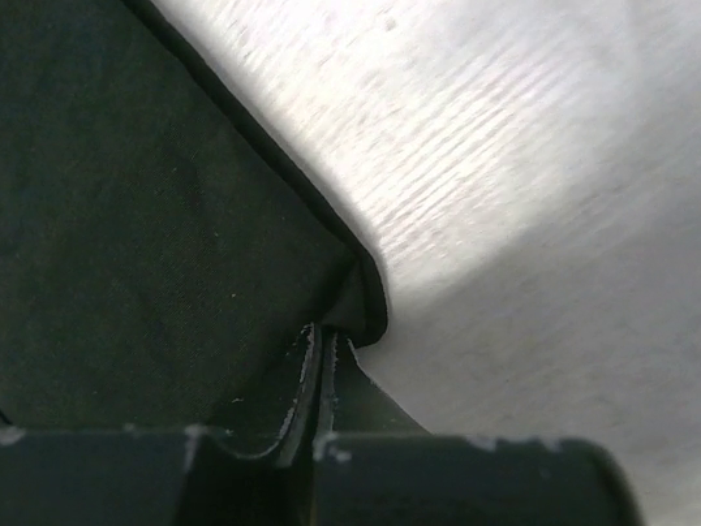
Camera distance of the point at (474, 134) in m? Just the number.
0.127
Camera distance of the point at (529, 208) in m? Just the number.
0.126
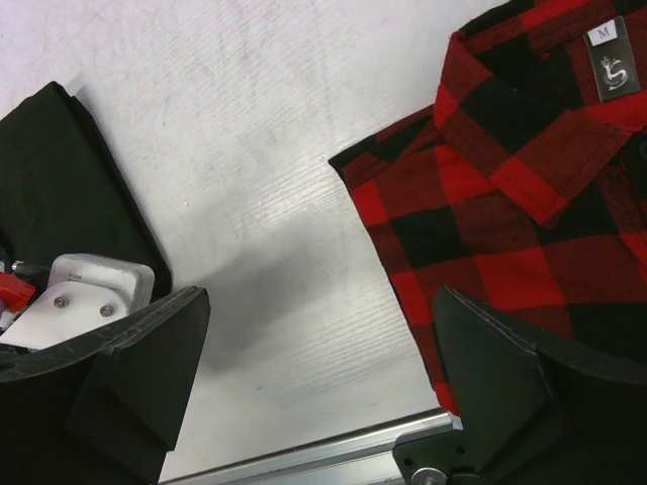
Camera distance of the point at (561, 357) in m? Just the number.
0.079
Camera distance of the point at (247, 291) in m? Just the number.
0.320
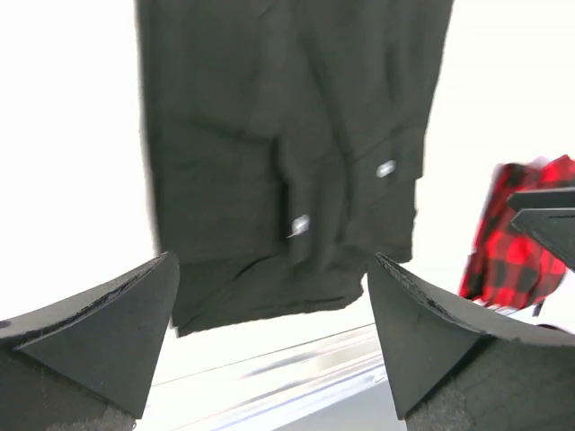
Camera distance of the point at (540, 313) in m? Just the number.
0.700
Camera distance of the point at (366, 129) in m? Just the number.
0.271
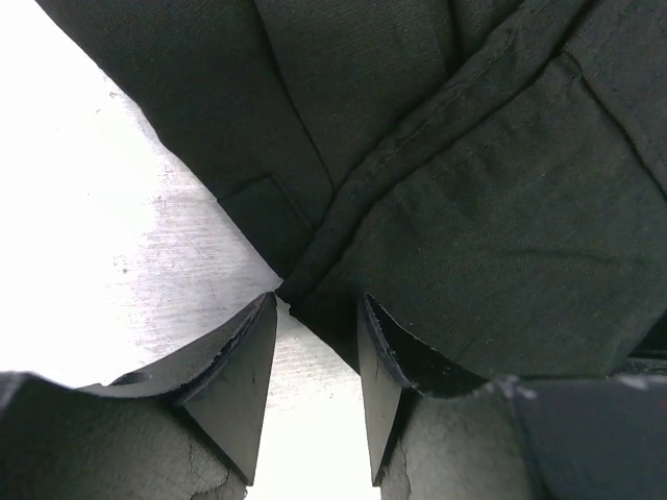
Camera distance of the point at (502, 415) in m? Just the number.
0.032
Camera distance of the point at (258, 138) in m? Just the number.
0.135
